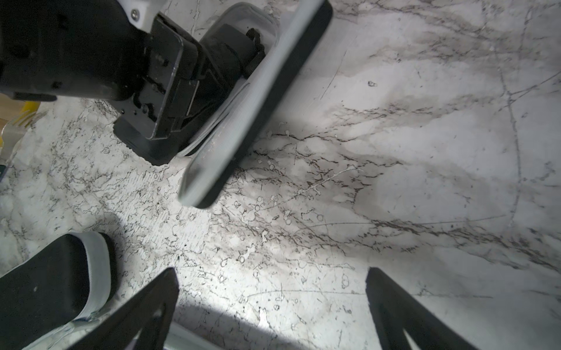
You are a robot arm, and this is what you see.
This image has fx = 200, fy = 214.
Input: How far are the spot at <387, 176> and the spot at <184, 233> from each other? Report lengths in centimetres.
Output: ~21cm
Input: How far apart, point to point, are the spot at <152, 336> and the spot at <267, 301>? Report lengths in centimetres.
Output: ~11cm
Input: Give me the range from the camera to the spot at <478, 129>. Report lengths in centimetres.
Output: ~16cm
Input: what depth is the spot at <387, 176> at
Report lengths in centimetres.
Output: ~17cm
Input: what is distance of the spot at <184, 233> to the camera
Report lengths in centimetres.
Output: ~21cm
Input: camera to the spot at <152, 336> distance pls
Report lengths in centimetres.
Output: ~8cm
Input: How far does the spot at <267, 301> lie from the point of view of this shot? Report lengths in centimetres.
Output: ~17cm
